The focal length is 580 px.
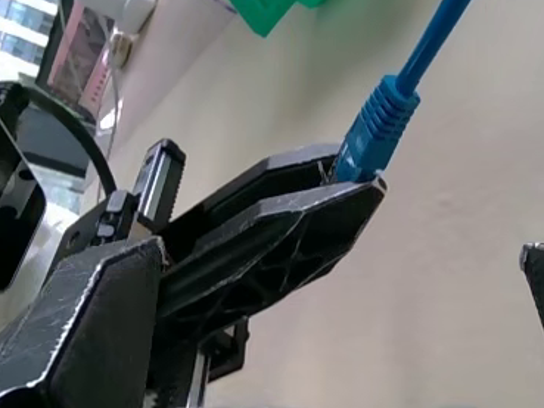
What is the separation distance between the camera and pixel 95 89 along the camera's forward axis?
0.826 metres

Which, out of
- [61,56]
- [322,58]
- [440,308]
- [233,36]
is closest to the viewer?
[440,308]

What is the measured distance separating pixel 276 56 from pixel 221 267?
236 mm

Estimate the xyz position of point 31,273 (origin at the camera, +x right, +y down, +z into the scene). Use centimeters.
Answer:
(-7.2, 2.1, 17.8)

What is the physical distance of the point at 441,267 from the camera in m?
0.181

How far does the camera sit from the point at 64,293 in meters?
0.073

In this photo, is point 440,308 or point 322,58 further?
point 322,58

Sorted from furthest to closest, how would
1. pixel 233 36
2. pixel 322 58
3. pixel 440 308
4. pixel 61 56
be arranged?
pixel 61 56 → pixel 233 36 → pixel 322 58 → pixel 440 308

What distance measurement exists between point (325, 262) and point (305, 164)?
27 millimetres

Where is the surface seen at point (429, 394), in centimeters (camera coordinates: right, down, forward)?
(4.7, 5.7, 16.8)

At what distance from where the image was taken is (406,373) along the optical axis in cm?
17.9

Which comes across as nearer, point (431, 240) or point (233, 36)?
point (431, 240)

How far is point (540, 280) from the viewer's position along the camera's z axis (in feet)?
0.321

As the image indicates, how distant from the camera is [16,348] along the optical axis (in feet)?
0.211

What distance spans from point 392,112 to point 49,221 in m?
0.117

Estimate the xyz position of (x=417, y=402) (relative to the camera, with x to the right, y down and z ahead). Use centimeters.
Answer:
(4.4, 6.0, 17.1)

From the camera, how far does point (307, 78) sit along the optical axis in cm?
30.9

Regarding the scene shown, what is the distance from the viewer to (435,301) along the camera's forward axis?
0.179m

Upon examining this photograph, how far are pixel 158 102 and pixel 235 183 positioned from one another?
0.510 meters

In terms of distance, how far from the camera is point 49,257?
7.17 inches

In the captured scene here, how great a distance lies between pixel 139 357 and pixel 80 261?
1.7 centimetres

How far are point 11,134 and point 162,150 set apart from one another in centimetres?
4.7

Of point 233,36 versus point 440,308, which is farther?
point 233,36
